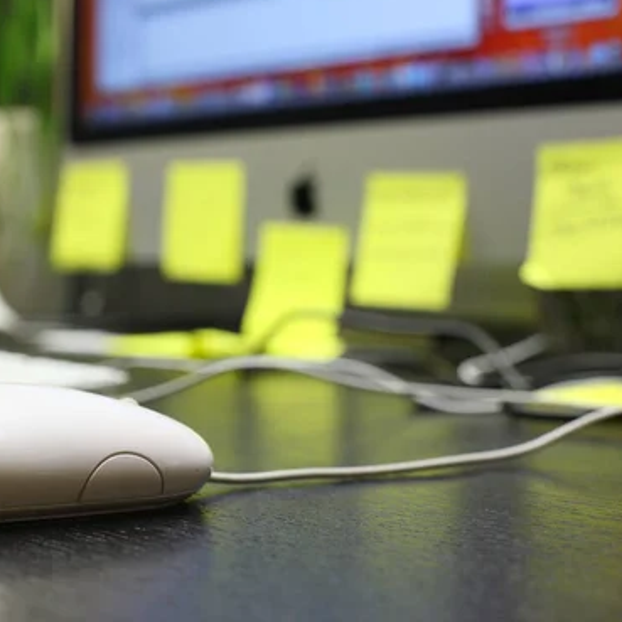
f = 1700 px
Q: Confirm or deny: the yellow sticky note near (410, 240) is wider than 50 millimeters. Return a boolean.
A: true
